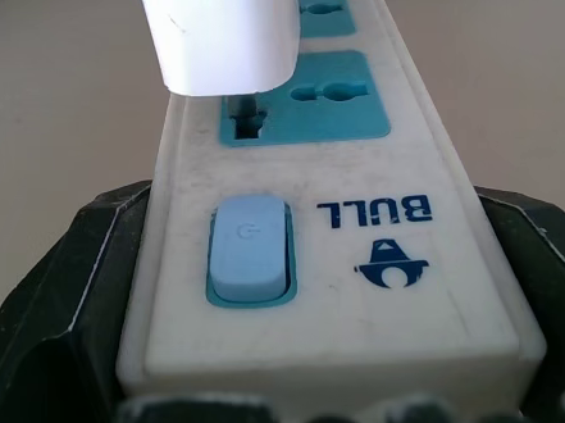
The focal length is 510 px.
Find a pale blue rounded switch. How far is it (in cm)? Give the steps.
Pixel: (249, 245)
Opposite edges: (210, 249), (286, 249)
Span in the image = 286 - 210 = 76 px
Actual span: about 1.1 cm
Depth = focal length * actual span / span in the image = 510 * 1.1 / 76 = 7.4 cm
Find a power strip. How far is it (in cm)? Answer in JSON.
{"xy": [408, 303], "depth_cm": 6.7}
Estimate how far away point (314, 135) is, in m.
0.09
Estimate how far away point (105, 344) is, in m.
0.06
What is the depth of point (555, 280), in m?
0.06
